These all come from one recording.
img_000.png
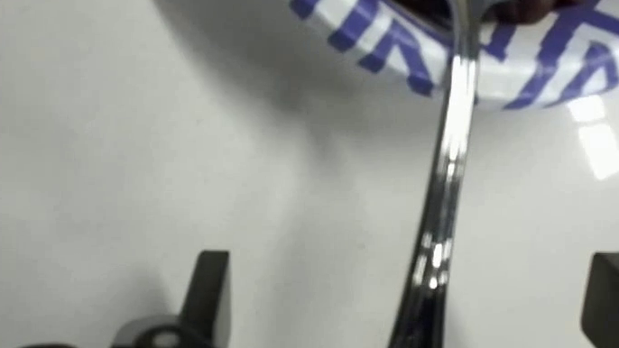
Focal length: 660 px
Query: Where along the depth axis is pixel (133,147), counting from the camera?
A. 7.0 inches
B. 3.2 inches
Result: A
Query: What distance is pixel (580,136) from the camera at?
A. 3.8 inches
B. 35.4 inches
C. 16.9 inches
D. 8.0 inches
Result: D
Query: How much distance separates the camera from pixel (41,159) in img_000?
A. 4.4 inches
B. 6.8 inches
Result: B
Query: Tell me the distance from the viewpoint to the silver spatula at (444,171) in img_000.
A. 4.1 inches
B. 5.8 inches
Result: B
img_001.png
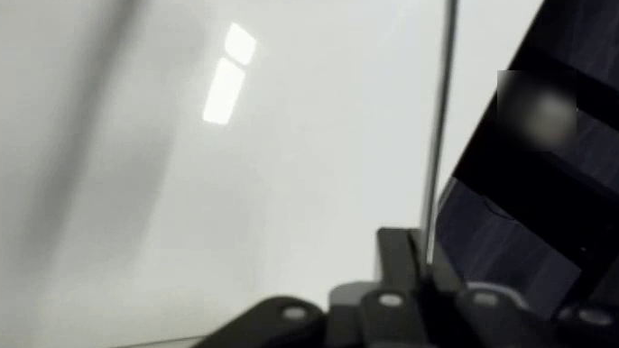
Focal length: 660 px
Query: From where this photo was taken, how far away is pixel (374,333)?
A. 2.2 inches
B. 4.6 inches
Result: B
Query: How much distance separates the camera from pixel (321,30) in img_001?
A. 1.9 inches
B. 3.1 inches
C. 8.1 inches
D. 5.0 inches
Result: C
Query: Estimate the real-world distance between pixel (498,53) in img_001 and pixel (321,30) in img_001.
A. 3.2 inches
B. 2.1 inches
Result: A
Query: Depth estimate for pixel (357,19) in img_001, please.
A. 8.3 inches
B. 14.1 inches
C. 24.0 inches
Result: A
